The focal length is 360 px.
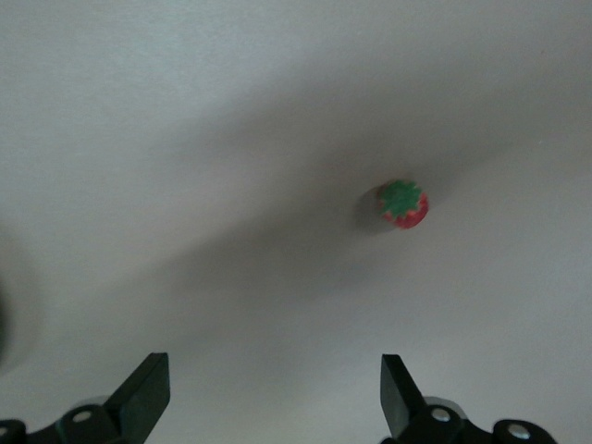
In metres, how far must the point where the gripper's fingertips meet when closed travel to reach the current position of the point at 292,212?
0.116

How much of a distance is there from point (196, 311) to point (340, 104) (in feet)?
0.605

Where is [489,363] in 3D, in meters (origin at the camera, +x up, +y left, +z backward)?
(-0.128, -0.177, -0.330)

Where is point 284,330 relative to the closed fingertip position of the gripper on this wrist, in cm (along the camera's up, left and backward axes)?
(-2.3, 0.1, -12.8)

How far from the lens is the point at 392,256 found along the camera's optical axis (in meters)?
0.277

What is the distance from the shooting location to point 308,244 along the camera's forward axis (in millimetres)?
265

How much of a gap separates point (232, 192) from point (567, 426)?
0.419 metres

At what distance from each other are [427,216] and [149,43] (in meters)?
0.217

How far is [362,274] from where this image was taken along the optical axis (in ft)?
0.918

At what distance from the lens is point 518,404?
35.5 centimetres

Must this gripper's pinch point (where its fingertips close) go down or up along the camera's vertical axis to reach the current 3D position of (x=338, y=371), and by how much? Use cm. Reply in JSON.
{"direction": "down", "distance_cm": 6.5}

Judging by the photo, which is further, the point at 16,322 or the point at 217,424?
the point at 217,424

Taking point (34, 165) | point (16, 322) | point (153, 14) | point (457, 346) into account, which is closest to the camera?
point (153, 14)

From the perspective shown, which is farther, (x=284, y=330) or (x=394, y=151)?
(x=284, y=330)

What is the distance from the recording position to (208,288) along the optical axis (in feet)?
0.885

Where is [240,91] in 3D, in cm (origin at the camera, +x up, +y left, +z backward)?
(8.4, 3.6, -22.1)

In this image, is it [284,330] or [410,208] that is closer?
[410,208]

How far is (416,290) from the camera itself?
291 millimetres

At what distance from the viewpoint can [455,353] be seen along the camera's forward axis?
1.053ft

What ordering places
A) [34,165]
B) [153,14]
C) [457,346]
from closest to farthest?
[153,14] < [34,165] < [457,346]

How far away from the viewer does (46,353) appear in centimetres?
27.7

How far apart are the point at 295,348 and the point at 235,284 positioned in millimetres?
79

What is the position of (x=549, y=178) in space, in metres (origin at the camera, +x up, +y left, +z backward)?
(0.036, -0.188, -0.267)

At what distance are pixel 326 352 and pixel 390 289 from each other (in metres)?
0.079

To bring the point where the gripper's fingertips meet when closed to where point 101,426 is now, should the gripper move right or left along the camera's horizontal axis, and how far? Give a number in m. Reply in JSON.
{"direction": "left", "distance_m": 0.044}

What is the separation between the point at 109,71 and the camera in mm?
210

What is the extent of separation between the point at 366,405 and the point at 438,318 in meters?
0.109
